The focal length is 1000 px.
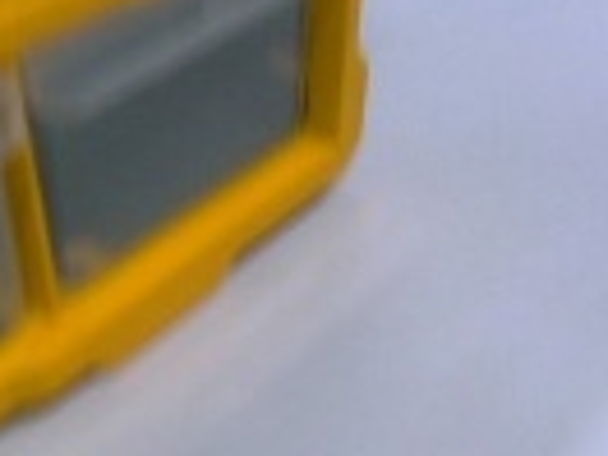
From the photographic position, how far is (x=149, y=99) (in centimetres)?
28.2

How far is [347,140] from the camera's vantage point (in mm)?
358

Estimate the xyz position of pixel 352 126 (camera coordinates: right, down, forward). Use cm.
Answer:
(1.6, -3.4, 35.7)

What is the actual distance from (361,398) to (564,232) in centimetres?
11.1

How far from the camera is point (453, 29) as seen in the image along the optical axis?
0.471m

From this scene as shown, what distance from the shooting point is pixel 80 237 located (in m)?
0.281

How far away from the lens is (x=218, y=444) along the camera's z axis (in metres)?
0.282

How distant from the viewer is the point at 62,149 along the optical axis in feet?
0.855

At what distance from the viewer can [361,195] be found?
1.225 ft

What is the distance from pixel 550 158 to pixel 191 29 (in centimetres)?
18.3

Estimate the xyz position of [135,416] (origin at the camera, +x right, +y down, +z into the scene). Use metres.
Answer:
(-0.049, 0.055, 0.287)

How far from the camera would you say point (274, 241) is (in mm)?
351

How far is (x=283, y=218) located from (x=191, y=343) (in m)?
0.069

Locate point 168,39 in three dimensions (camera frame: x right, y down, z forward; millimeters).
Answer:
(-35, -47, 261)

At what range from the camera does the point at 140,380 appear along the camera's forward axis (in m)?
0.299
